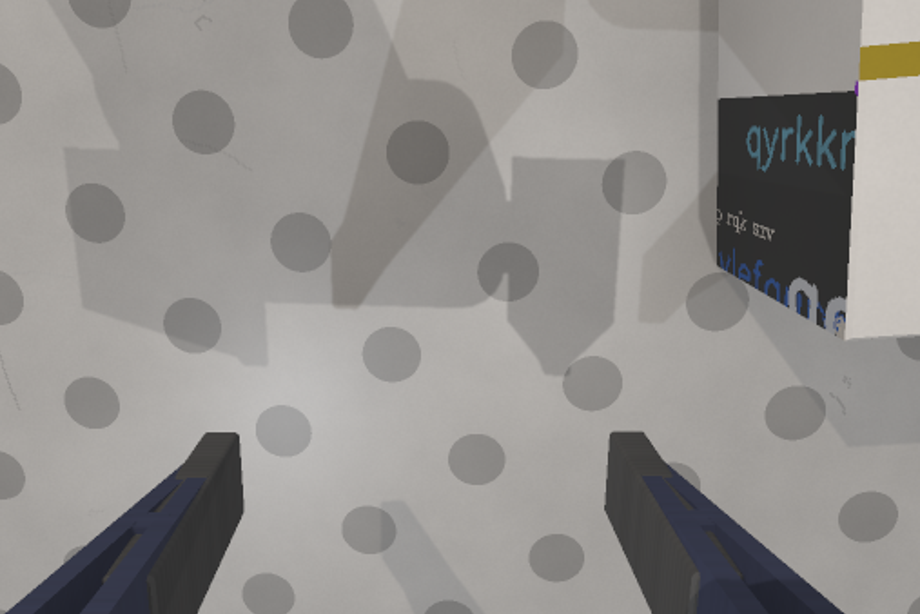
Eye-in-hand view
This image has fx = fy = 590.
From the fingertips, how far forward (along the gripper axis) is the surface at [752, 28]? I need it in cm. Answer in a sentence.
Along the tool axis, the surface at [752, 28] sits beyond the tool tip by 2.6 cm.
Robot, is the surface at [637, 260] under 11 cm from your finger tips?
yes
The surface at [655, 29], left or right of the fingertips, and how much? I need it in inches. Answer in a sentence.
Centering the tool tip on the surface at [655, 29] calls for a sideways translation of 2.3 in to the right.
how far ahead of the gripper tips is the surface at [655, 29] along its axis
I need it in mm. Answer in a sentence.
The along-axis distance from the fingertips to the surface at [655, 29] works out to 45 mm.
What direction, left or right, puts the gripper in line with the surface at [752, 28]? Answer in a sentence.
Relative to the end effector, the surface at [752, 28] falls on the right.
